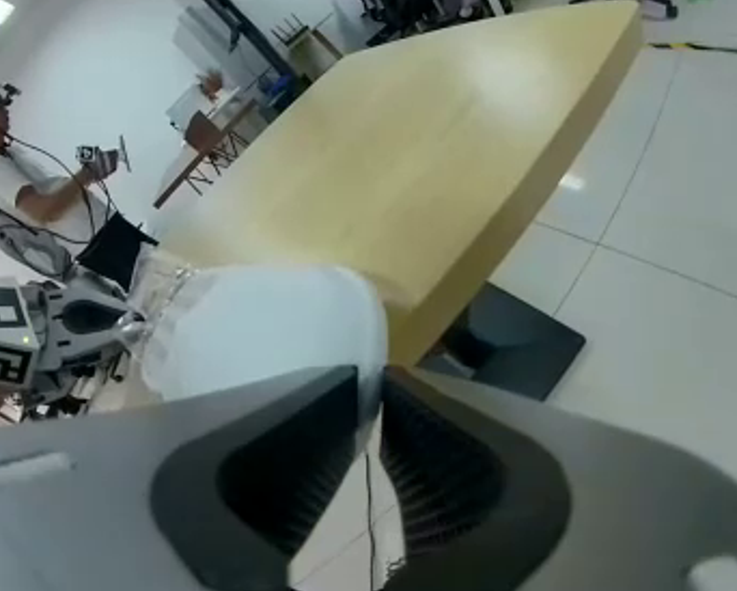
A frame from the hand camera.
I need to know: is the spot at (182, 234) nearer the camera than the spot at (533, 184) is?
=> no
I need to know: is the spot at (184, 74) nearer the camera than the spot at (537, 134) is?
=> no
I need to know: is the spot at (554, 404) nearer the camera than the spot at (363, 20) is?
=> yes
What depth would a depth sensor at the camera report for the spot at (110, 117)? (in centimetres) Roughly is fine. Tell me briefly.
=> Close to 223 centimetres.
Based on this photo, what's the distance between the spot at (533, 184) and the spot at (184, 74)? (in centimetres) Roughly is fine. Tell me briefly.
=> Estimated: 345 centimetres.
